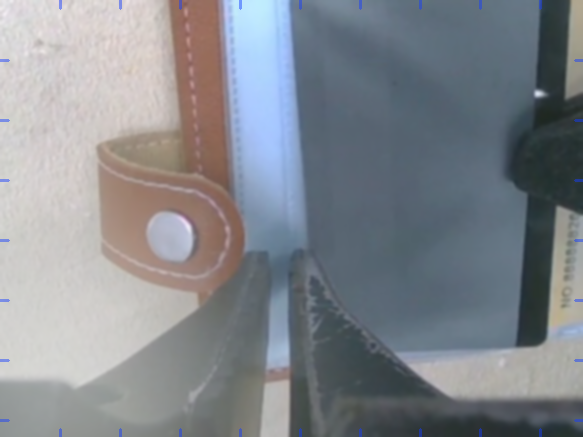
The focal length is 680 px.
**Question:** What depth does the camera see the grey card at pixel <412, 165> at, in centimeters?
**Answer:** 14.5 centimeters

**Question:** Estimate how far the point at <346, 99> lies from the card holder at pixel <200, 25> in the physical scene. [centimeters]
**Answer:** 3.3 centimeters

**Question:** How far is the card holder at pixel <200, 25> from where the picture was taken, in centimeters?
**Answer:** 13.2 centimeters

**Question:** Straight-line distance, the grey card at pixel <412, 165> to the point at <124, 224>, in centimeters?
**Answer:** 6.1 centimeters

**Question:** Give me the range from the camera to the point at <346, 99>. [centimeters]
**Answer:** 13.9 centimeters

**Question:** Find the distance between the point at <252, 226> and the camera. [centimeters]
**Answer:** 14.7 centimeters

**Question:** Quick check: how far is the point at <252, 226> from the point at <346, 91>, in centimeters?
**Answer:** 3.5 centimeters

